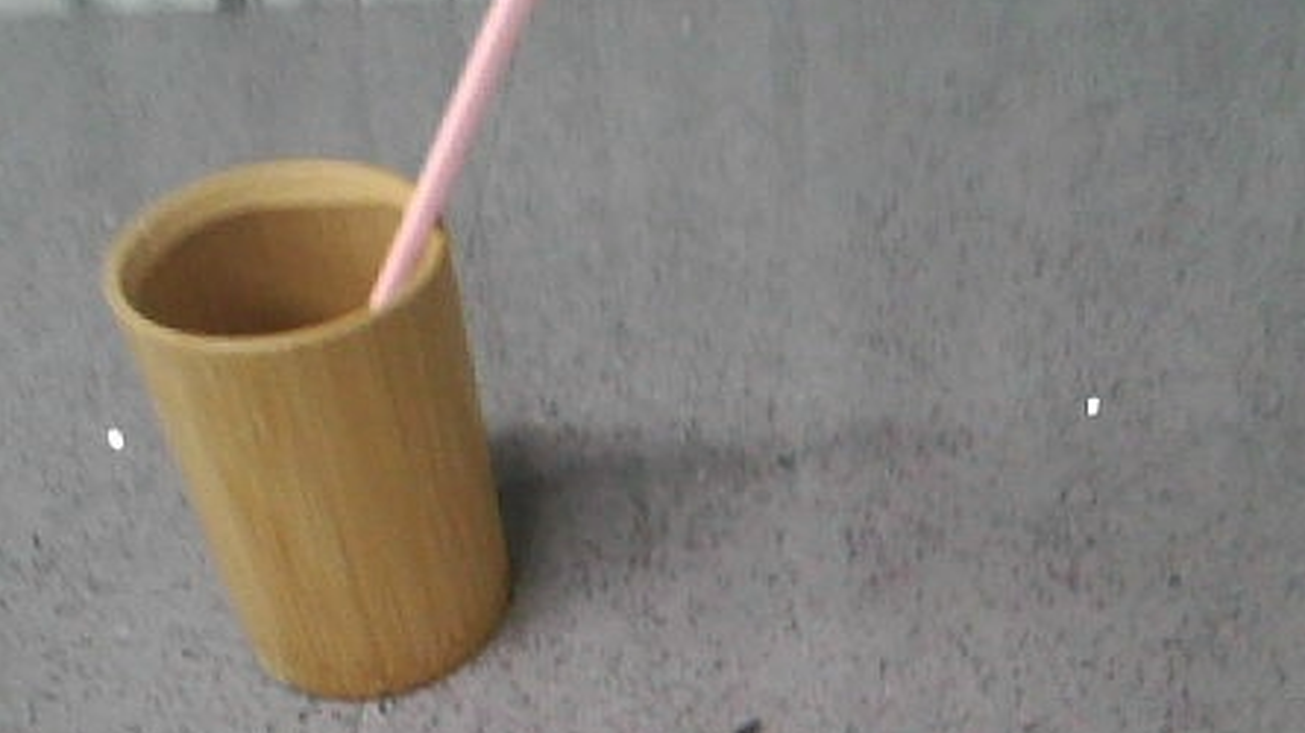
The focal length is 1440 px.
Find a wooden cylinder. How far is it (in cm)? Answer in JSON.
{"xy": [324, 420], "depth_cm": 34.3}
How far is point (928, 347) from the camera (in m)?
0.517
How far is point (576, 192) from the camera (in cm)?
60.2
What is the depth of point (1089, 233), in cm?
56.1
